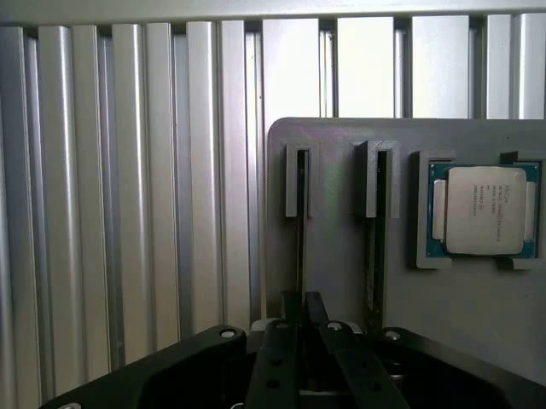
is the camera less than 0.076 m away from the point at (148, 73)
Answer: nope
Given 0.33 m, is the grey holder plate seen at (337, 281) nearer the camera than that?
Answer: yep
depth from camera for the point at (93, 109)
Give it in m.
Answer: 0.181 m
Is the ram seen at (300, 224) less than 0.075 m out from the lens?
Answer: nope
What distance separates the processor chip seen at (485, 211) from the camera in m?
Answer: 0.158 m
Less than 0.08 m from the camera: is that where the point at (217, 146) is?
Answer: nope
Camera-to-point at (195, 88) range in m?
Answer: 0.180 m
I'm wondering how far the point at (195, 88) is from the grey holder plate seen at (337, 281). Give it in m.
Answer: 0.128 m
